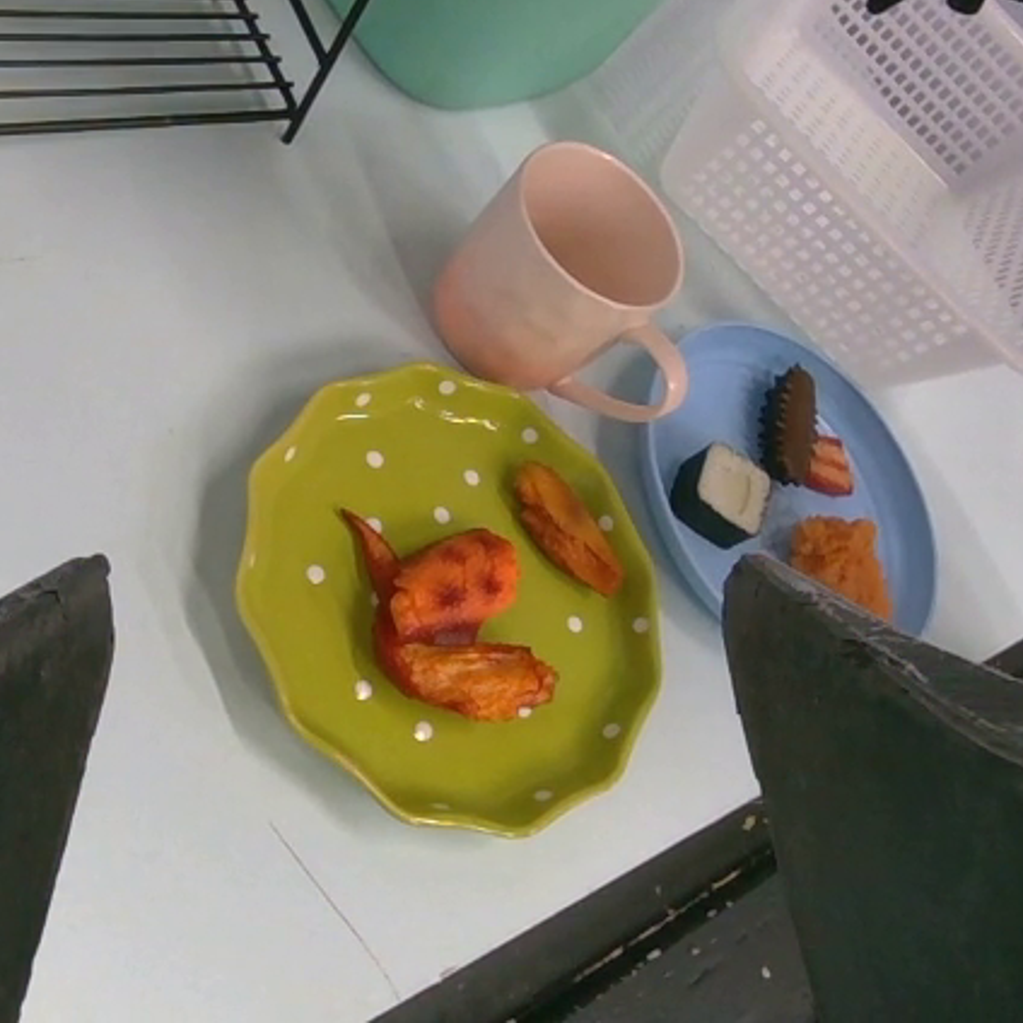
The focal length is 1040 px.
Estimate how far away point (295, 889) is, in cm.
36.0
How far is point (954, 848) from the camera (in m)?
0.083
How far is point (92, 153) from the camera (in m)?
0.448
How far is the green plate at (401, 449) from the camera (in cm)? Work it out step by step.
Actual size ≈ 18.9 cm
Opposite edges: (275, 443), (625, 754)
Size in the image = √((625 − 275)² + (754 − 443)²) = 468 px
Depth = focal length × actual size ÷ size in the image = 1040 × 18.9 ÷ 468 = 42.0 cm
